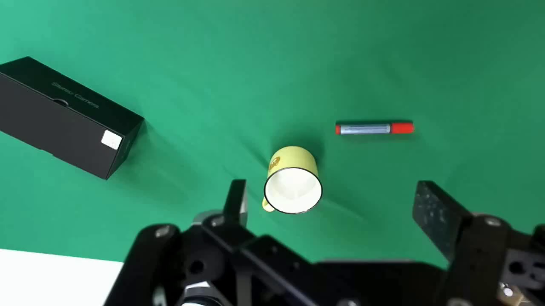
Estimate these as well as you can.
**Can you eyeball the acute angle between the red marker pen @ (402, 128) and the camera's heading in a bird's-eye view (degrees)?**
84°

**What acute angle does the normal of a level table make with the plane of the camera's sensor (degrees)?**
59°

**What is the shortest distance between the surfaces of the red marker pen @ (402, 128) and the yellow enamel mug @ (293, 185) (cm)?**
5 centimetres

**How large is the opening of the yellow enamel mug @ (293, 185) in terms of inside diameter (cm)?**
9 centimetres

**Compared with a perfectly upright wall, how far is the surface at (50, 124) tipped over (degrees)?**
89°

